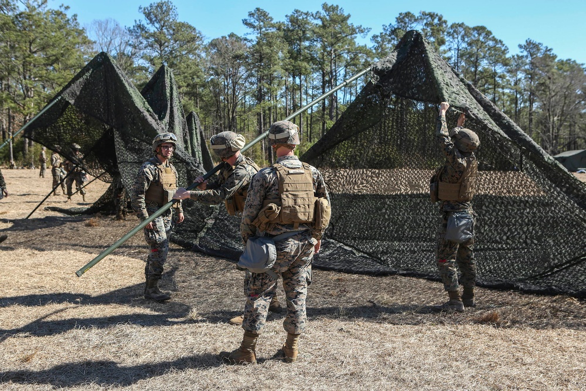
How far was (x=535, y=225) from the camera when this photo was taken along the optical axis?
5508 millimetres

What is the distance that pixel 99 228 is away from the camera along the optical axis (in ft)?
31.9

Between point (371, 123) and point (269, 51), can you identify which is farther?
point (269, 51)

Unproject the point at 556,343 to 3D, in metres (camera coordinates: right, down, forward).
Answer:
(2.27, 1.27, 3.93)

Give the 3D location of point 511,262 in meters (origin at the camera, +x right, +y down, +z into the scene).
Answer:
(2.70, 0.82, 5.61)

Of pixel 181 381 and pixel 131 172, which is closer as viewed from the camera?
pixel 181 381

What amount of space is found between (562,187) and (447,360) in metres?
2.81

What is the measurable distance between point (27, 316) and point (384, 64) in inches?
199

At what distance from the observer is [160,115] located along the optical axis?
9.91 m

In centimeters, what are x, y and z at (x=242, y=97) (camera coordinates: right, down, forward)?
(-469, -912, 4212)

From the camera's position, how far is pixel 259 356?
12.0ft

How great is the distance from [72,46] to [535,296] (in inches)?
1411

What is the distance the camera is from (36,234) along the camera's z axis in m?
9.03

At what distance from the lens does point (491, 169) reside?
561 centimetres

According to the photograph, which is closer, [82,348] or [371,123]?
[82,348]

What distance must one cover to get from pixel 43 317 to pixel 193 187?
80.1 inches

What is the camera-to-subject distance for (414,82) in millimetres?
5930

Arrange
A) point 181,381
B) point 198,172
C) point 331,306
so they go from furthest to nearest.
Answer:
1. point 198,172
2. point 331,306
3. point 181,381

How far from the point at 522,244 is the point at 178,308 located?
4160 mm

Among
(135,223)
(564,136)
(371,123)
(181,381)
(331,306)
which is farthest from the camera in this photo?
(564,136)

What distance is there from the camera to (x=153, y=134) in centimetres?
816

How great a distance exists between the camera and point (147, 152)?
842cm

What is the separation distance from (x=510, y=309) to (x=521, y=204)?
1.44 metres
